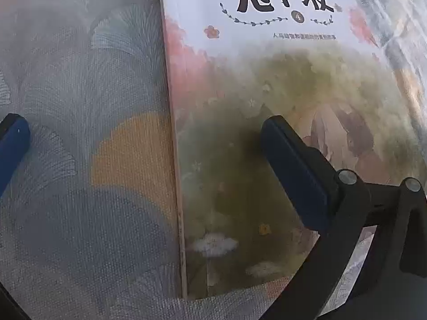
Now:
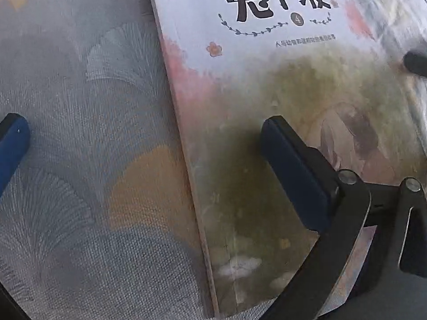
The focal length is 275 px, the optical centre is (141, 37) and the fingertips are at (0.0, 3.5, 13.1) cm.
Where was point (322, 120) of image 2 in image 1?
[315, 112]
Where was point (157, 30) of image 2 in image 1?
[160, 11]
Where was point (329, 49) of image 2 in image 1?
[328, 48]
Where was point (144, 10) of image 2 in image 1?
out of view
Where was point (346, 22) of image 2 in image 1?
[349, 26]
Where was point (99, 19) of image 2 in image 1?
out of view
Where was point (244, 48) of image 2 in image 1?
[242, 35]
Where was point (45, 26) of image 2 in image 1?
[60, 1]
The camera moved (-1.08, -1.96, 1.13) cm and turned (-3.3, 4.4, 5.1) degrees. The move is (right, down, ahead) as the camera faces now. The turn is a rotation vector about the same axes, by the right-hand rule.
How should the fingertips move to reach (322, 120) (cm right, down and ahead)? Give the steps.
Match in image 1: (315, 112)
Lens distortion: too large to triangulate
Estimated depth ≈ 11.8 cm
Right of the camera ≈ 9.6 cm
Down from the camera ≈ 4.4 cm
From the fingertips = (right, down, depth) − fingertips = (9.6, 4.4, 11.8) − (0.0, 3.5, 13.1) = (9.6, 0.9, -1.3) cm
Between the fingers? no
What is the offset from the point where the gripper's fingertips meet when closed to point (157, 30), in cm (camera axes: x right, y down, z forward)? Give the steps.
Match in image 1: (160, 11)
Lens distortion: small
With the camera's turn undone = (160, 11) rotated by (3.3, -4.4, -5.1) degrees = (136, -6)
Disparity in y = -6 − 30 = -36 px
Pixels from centre = -6 − 37 = -43 px
Depth = (focal length × move down − pixels from centre × move ahead) / disparity = (275 × (-1.96) − (-43) × 1.13) / (-36) = (-539 − (-48.59)) / (-36) = -490.41 / (-36) = 13.6 cm
Right of the camera = (x − centre x) × depth / focal length = (157 − 141) × 13.6 / 275 = 0.8 cm
Down from the camera = (y − centre y) × depth / focal length = (30 − 37) × 13.6 / 275 = -0.3 cm
From the fingertips = (right, down, depth) − fingertips = (0.8, -0.3, 13.6) − (0.0, 3.5, 13.1) = (0.8, -3.8, 0.5) cm
Between the fingers? no
